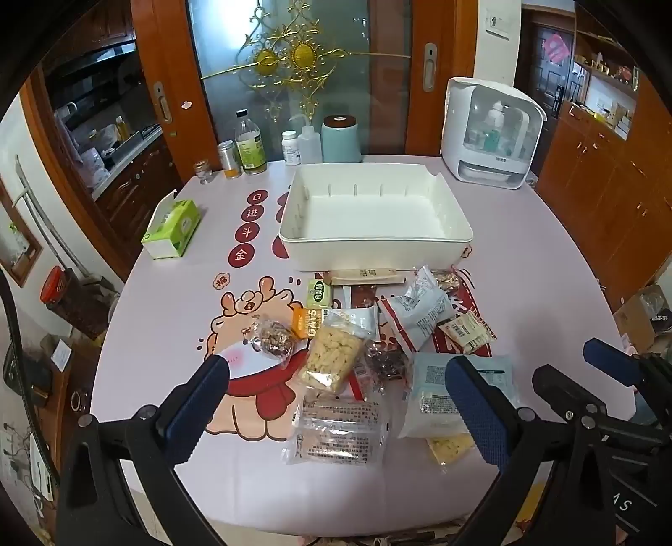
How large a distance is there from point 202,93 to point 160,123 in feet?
0.678

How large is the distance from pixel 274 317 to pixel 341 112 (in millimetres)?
620

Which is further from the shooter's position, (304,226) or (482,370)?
(304,226)

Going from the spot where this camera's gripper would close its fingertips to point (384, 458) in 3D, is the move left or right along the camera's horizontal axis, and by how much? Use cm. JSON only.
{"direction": "right", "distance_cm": 6.3}

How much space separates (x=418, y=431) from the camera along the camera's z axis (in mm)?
248

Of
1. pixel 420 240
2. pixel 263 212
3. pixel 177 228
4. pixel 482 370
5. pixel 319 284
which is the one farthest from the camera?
pixel 263 212

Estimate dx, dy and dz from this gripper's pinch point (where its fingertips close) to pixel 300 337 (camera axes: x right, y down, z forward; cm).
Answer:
(-4.7, 4.1, 22.9)

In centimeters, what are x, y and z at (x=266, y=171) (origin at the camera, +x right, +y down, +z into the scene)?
(-19.7, -33.1, 68.5)

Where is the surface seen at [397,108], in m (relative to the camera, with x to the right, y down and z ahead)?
(0.191, -0.525, 0.623)

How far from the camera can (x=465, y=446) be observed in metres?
0.238

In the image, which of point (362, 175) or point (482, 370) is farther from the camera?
point (362, 175)

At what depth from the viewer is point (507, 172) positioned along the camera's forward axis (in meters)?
0.547

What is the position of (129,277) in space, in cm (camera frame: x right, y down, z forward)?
(-48.4, -1.7, 47.2)

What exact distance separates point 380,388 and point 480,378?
0.257 metres

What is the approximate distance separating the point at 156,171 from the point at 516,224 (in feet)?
6.469

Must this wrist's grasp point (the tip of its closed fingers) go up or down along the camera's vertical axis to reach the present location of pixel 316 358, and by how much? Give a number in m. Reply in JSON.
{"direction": "down", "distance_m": 0.060}

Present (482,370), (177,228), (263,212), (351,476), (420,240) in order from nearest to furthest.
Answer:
(351,476) → (482,370) → (420,240) → (177,228) → (263,212)

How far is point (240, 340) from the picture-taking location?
0.375m

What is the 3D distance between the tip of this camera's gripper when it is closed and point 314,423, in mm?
183

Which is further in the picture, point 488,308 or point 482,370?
point 488,308

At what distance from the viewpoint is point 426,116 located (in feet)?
2.040

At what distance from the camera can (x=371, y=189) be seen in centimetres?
55.6

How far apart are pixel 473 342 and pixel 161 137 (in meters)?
2.103

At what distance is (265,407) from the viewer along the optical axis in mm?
313

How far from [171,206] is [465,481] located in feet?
2.458

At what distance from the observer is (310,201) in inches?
22.31

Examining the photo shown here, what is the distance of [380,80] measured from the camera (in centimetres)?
55.4
